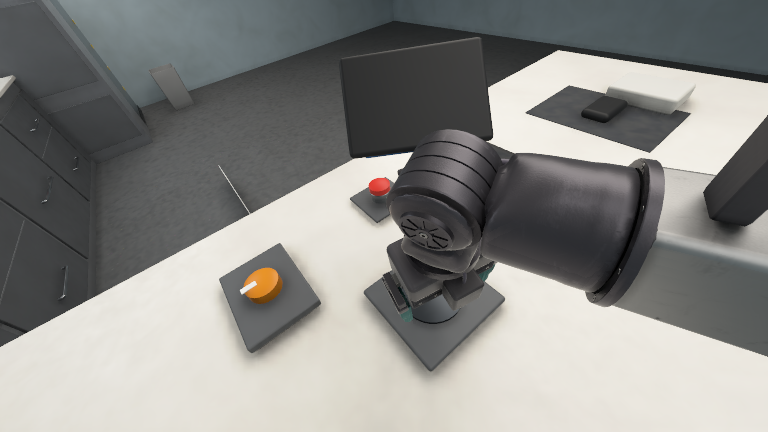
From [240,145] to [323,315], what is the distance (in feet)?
9.649

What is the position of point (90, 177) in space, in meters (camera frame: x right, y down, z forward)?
(-2.773, -0.364, 2.732)

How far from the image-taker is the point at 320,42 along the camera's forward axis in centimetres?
523.8

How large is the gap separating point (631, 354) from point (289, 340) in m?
0.540

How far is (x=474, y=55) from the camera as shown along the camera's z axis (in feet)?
1.215

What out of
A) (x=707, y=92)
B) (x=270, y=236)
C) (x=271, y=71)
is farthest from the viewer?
(x=271, y=71)

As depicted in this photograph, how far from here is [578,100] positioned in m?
0.953

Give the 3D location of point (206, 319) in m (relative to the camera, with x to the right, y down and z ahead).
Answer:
(-0.345, 0.201, 0.561)

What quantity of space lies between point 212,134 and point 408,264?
3.688m

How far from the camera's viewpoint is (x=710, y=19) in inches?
106.58

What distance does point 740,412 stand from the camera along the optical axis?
368 mm

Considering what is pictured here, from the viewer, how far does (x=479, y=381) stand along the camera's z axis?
16.88 inches

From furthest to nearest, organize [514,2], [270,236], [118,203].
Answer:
[514,2]
[118,203]
[270,236]

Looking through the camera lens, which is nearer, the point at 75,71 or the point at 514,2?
the point at 75,71

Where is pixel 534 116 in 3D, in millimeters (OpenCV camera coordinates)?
(481, -318, 925)

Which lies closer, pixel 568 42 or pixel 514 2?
pixel 568 42

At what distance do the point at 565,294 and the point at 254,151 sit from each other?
9.646ft

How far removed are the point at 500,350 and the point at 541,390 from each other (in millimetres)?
70

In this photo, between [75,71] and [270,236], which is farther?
[75,71]

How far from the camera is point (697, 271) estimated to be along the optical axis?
124 millimetres

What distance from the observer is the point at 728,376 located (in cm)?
39.5

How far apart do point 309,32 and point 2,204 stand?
4761mm

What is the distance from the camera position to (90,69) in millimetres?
2722
